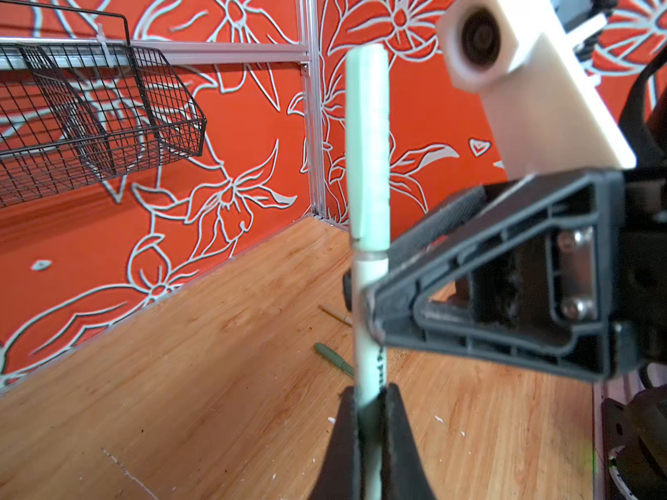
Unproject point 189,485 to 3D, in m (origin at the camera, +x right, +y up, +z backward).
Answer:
(-0.162, -0.252, -0.354)

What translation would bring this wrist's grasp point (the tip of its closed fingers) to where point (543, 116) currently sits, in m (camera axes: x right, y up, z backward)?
(0.075, 0.098, -0.008)

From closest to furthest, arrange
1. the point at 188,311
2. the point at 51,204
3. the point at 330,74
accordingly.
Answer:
1. the point at 51,204
2. the point at 188,311
3. the point at 330,74

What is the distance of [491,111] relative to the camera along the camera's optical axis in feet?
0.404

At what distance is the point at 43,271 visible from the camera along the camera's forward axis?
482mm

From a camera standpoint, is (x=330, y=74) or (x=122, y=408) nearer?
(x=122, y=408)

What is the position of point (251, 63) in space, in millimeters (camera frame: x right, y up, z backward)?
(-167, 365, -598)

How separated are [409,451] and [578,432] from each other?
462 millimetres

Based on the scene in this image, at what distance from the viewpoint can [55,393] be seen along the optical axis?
45.9 centimetres

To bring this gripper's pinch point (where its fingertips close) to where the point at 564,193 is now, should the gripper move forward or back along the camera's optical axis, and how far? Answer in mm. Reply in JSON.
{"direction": "back", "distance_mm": 18}

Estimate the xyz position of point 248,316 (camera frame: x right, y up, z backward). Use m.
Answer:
(-0.154, -0.114, -0.552)

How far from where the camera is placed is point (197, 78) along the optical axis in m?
0.537

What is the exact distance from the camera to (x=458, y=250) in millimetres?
82

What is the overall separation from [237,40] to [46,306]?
0.536 meters

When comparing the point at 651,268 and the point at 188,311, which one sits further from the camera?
the point at 188,311

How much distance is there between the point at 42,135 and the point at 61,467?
0.393m

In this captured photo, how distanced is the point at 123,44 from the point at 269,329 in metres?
0.454

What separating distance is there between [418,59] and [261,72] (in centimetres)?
33.7

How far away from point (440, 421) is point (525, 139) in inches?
14.98

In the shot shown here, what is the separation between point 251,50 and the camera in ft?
1.881

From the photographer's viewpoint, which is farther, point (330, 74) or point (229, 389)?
point (330, 74)

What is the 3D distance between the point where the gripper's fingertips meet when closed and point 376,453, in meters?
0.014

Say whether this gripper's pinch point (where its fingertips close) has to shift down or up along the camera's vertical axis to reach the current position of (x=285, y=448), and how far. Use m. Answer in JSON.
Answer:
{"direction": "down", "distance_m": 0.187}

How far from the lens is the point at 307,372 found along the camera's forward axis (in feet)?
1.486

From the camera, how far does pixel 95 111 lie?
450mm

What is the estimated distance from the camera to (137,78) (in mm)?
453

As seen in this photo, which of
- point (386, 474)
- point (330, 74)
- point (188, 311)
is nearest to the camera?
point (386, 474)
